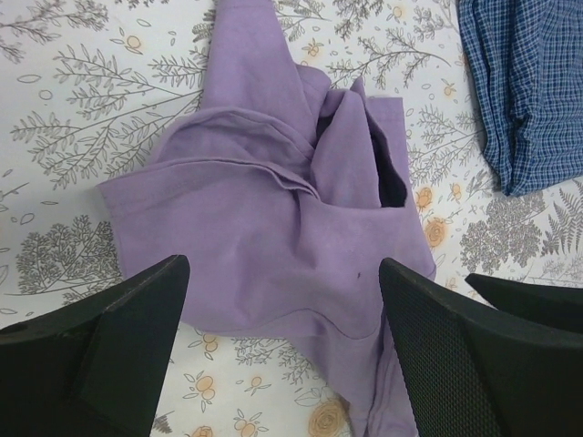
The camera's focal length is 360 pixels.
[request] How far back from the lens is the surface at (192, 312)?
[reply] approximately 8 in
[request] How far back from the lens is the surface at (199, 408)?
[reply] approximately 11 in
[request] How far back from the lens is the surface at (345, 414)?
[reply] approximately 13 in
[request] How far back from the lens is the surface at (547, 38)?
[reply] approximately 14 in
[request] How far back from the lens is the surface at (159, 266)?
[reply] approximately 5 in
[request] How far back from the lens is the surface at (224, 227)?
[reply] approximately 9 in
